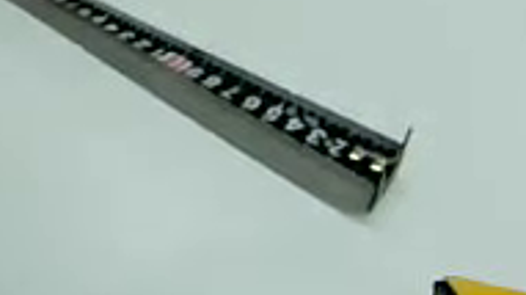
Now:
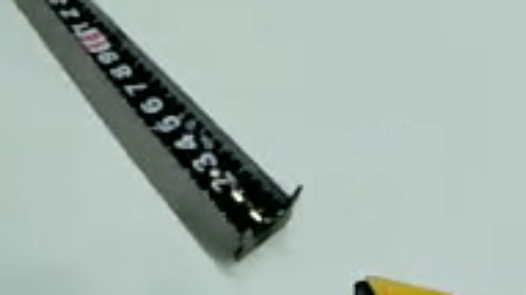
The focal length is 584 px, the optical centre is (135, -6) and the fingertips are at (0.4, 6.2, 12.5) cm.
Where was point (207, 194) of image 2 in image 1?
[332, 160]
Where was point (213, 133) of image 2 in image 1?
[315, 111]
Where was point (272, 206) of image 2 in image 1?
[387, 154]
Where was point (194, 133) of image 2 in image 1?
[297, 116]
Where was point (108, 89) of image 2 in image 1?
[207, 101]
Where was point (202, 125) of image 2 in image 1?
[302, 108]
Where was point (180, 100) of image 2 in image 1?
[275, 93]
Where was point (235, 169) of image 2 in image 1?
[344, 135]
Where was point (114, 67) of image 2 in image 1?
[203, 79]
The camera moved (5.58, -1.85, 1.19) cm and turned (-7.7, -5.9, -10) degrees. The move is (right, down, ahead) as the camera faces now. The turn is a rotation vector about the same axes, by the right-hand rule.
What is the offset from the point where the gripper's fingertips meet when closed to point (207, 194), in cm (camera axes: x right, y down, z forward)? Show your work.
Same point in image 1: (332, 160)
Lens distortion: significant, but it mostly cancels in the depth
Corrected for the turn = (332, 160) rotated by (7.7, 5.9, 10) degrees = (368, 119)
Parallax in x = 368 - 207 = 161 px
Pixels from centre = 368 - 135 = 233 px
Depth = (focal length × move right - pixels from centre × move ahead) / parallax = (584 × 5.58 - 233 × 1.19) / 161 = (3258.72 - 277.27) / 161 = 2981.45 / 161 = 18.5 cm
Right of the camera ≈ 2.4 cm
Down from the camera ≈ 6.6 cm
From the fingertips = (right, down, depth) - fingertips = (2.4, 6.6, 18.5) - (0.4, 6.2, 12.5) = (2.0, 0.4, 6.0) cm
Between the fingers? no
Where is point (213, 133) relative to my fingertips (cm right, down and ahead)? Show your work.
Same point in image 1: (315, 111)
Lens distortion: small
Corrected for the turn = (315, 111) rotated by (7.7, 5.9, 10) degrees = (361, 69)
Parallax in x = 361 - 213 = 148 px
Pixels from centre = 361 - 135 = 226 px
Depth = (focal length × move right - pixels from centre × move ahead) / parallax = (584 × 5.58 - 226 × 1.19) / 148 = (3258.72 - 268.94) / 148 = 2989.78 / 148 = 20.2 cm
Right of the camera = (x - centre x) × depth / focal length = (213 - 135) × 20.2 / 584 = 2.7 cm
Down from the camera = (y - centre y) × depth / focal length = (133 - (-6)) × 20.2 / 584 = 4.8 cm
From the fingertips = (right, down, depth) - fingertips = (2.7, 4.8, 20.2) - (0.4, 6.2, 12.5) = (2.3, -1.4, 7.7) cm
Between the fingers? no
